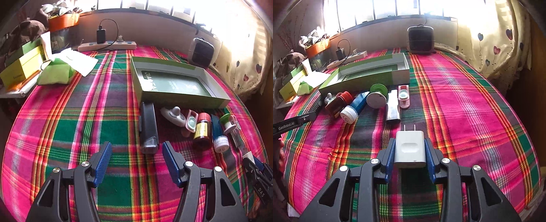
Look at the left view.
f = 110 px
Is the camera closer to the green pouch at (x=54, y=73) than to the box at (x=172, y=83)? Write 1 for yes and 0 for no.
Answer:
1
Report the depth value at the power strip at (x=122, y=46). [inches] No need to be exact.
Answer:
about 14 in
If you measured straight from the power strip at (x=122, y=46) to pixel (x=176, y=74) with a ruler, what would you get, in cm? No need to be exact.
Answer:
about 26 cm
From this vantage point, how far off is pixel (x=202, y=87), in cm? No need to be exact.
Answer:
about 25 cm
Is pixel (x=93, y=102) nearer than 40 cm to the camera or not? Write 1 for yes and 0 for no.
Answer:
1
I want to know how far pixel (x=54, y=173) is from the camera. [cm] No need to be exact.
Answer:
about 5 cm
